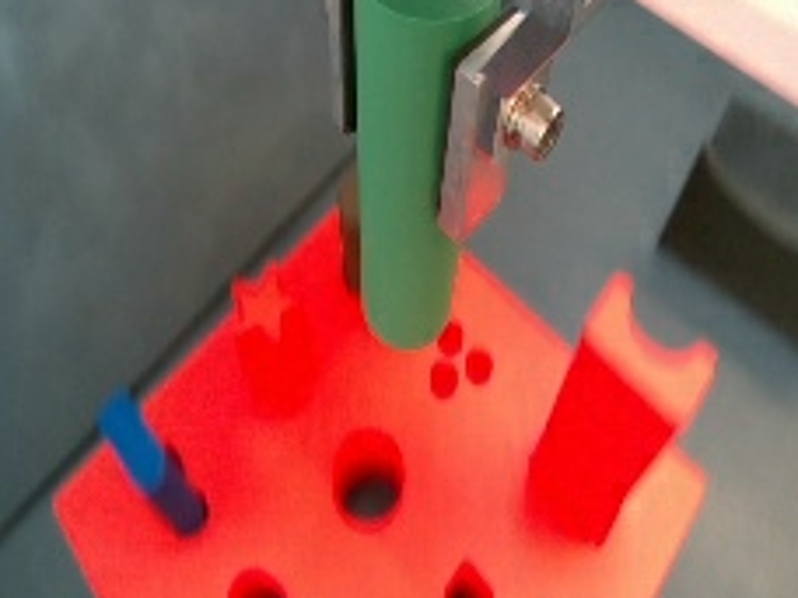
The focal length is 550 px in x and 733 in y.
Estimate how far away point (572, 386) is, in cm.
20.8
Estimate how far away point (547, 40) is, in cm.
11.1
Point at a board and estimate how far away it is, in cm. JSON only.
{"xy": [327, 564], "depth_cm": 25.3}
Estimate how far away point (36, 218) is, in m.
0.32
